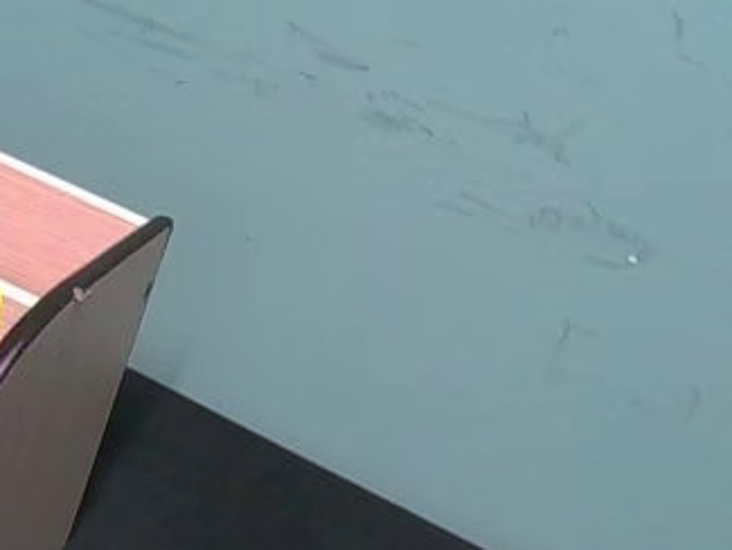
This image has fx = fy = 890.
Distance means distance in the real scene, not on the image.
Straight-line distance, the point at (372, 316) to the point at (703, 181): 154 millimetres.
From the viewpoint of this photo, the point at (163, 91) is 417 millimetres away.
The estimated depth of the point at (372, 316) from the camera is 428 millimetres.
The point at (334, 318) lies at roughly 432 millimetres from the camera.
The point at (93, 122) appears at a camera distance of 428 millimetres.
The image puts the point at (703, 181) at a depth of 381 millimetres.
